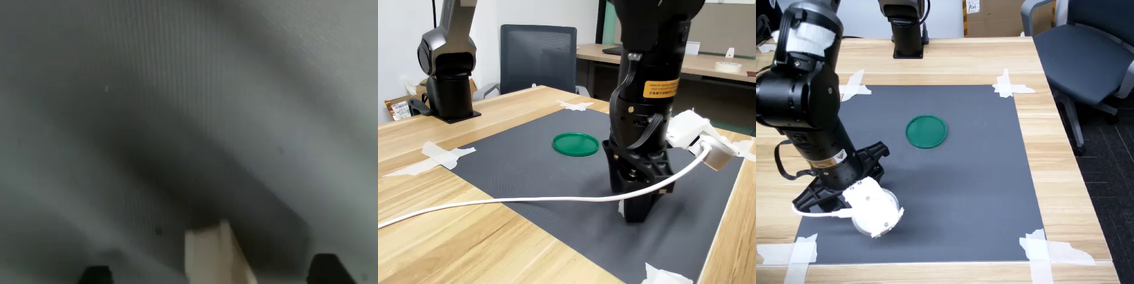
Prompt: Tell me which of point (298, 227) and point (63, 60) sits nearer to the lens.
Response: point (63, 60)

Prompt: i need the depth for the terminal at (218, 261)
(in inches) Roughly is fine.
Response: approx. 4 inches

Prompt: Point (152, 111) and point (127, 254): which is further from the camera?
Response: point (127, 254)

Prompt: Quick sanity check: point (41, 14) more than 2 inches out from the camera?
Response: yes

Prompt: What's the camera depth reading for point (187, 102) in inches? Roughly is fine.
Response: approx. 3 inches

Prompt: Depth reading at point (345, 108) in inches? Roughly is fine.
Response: approx. 3 inches

